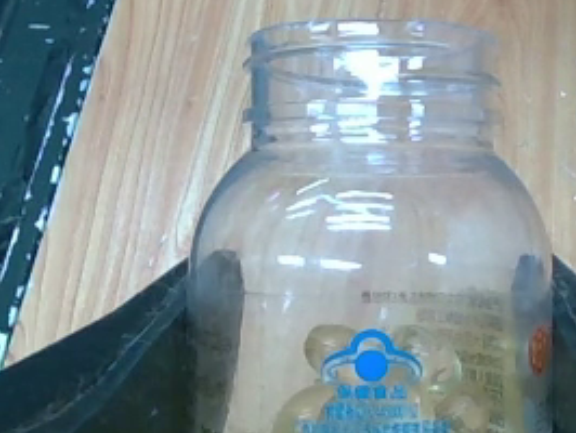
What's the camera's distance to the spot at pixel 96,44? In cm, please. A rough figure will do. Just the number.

38

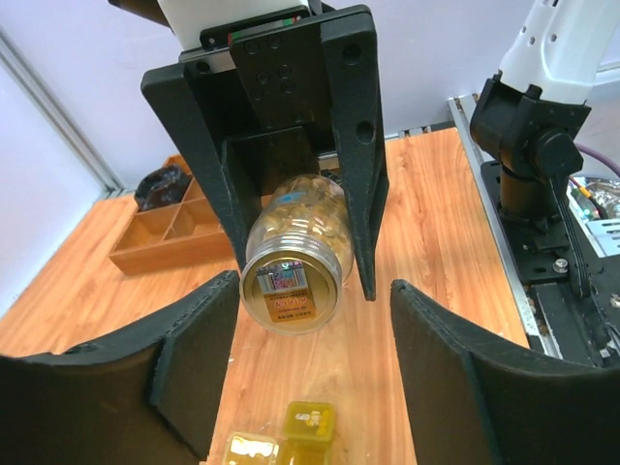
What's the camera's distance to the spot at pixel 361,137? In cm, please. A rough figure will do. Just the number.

17

